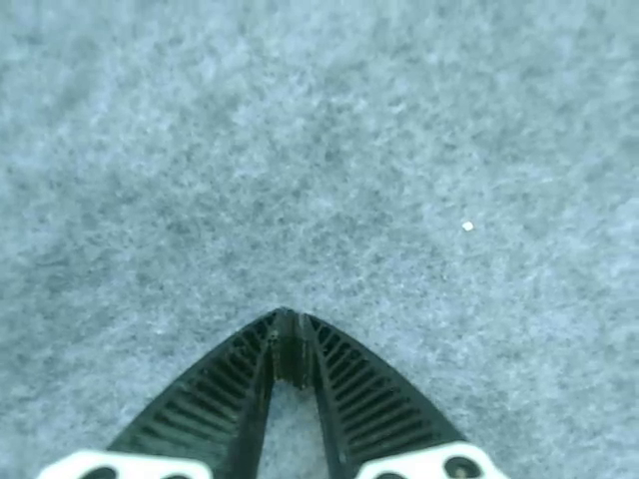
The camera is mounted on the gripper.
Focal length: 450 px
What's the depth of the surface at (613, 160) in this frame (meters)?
0.114m or so.
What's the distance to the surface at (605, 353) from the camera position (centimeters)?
12.0cm.
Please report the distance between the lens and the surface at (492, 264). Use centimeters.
The surface at (492, 264) sits about 11.7cm away.
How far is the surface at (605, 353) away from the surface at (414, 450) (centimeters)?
7.0cm or so.
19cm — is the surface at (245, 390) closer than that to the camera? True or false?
true
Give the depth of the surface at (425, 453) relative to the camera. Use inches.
The depth is 3.1in.
